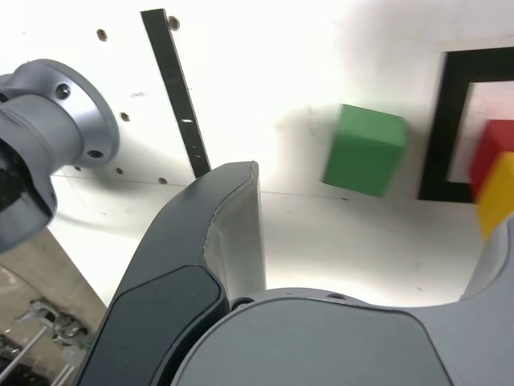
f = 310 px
Question: If the green cube at (370, 141) were slid straight toward the red cube at (496, 140), would it move right or left across the image?
Answer: Right

Question: To move the green cube at (370, 141) toward the middle of the image, do I slide it right or left?
Answer: Left

Question: Moving your eyes downward from the top of the picture, which do you hit first: the yellow cube at (495, 205) or the green cube at (370, 141)?
Answer: The green cube

